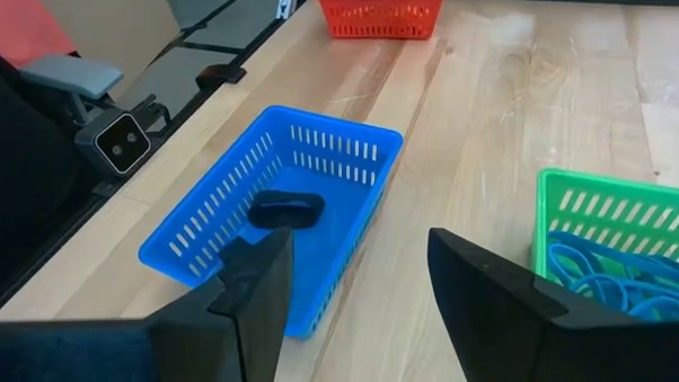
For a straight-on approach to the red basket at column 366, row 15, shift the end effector 37mm right and 87mm up.
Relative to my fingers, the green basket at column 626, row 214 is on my right.
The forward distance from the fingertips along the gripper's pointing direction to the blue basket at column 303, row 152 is 196mm.
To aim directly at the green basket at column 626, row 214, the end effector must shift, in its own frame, down.
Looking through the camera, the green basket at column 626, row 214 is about 214mm away.
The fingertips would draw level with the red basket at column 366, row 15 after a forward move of 377mm.
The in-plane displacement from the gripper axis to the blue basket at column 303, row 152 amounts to 29mm left and 30mm down.
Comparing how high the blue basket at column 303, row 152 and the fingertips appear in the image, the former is higher.
